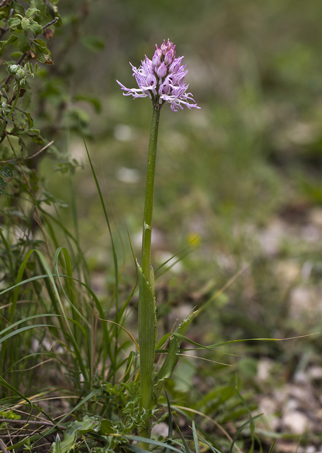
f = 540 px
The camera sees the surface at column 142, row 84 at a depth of 0.399m.
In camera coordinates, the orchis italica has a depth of 0.395m.
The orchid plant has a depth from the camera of 0.394m.
